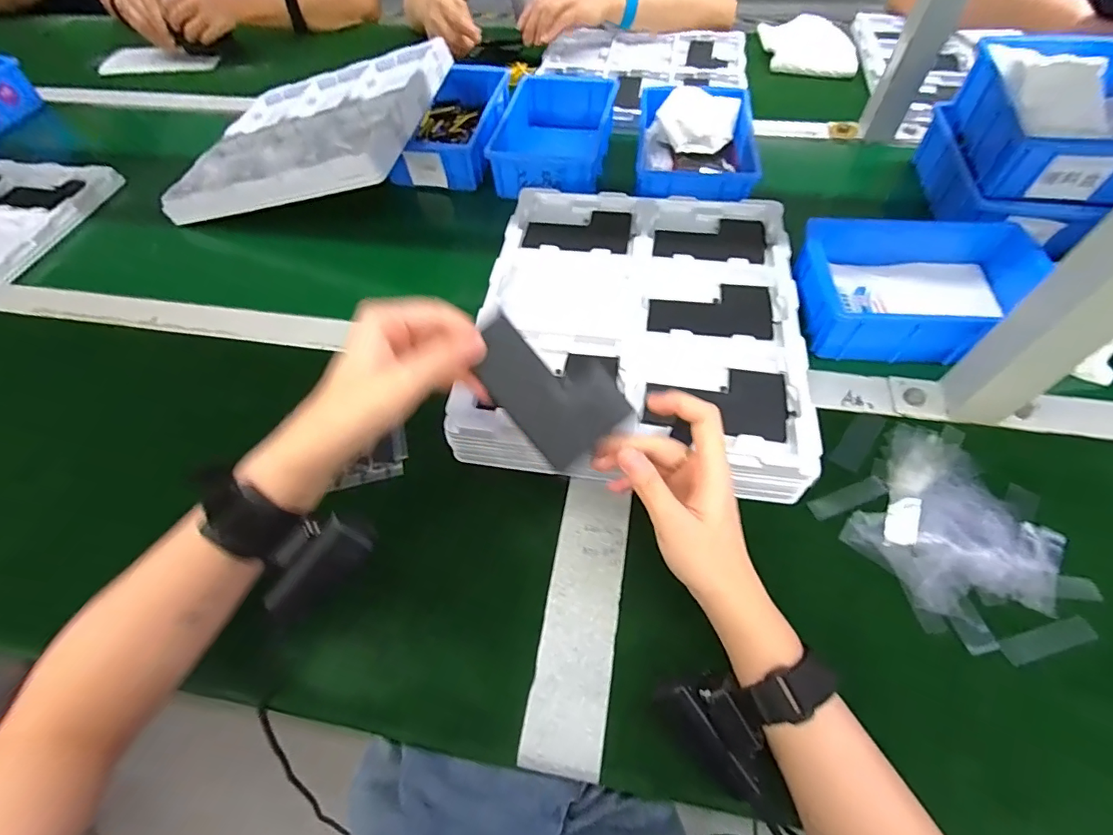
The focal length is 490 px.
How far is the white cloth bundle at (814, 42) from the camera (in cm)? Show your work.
Edge pixels: (759, 40), (855, 48)
Actual size ≈ 15.5 cm
Size in the image = √((855 - 759)² + (48 - 40)²) = 96 px
Distance from the camera = focal length · actual size / size in the image = 490 · 15.5 / 96 = 79.1 cm
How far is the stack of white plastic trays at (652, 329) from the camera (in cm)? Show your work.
Edge pixels: (444, 411), (817, 411)
Actual size ≈ 34.5 cm
Size in the image = 817 - 444 = 373 px
Distance from the camera = focal length · actual size / size in the image = 490 · 34.5 / 373 = 45.3 cm
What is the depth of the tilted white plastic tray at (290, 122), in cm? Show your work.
Edge pixels: (164, 193), (429, 108)
Actual size ≈ 34.9 cm
Size in the image = √((429 - 164)² + (193 - 108)²) = 278 px
Distance from the camera = focal length · actual size / size in the image = 490 · 34.9 / 278 = 61.5 cm
